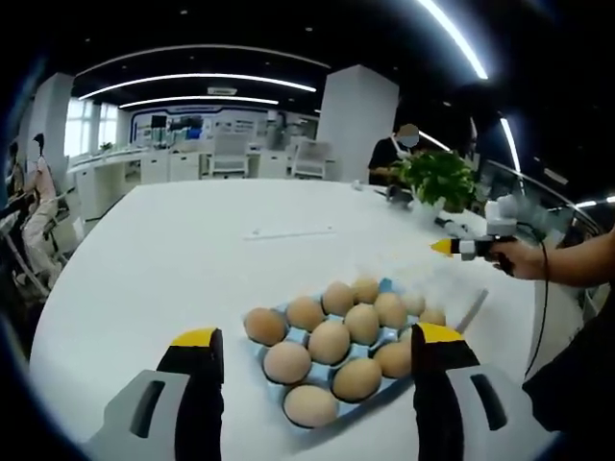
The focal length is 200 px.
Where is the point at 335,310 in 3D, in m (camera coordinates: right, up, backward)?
(0.026, -0.090, -0.228)

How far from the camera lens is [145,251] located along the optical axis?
1.008 feet

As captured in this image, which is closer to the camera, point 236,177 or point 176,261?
point 176,261

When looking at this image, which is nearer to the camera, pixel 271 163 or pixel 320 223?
pixel 320 223

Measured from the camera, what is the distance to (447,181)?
639 mm

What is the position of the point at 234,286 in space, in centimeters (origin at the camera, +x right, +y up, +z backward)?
(-12.0, -7.9, -28.7)

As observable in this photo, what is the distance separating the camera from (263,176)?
2510 millimetres

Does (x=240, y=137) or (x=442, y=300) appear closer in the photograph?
(x=442, y=300)

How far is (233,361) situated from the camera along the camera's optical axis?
0.581 feet

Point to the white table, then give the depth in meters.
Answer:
(192,249), 0.352 meters

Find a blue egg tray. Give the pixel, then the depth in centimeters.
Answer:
[386, 285], 30.9 centimeters

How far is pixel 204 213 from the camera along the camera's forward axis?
511 mm

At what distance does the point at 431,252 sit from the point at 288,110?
6.462 metres

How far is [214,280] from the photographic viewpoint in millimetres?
289

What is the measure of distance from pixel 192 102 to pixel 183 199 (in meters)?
6.329

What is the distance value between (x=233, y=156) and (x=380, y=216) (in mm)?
2067

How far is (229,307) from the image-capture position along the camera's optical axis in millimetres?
248

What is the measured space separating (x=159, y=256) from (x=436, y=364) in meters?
0.420

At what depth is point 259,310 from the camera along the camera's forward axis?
199 millimetres
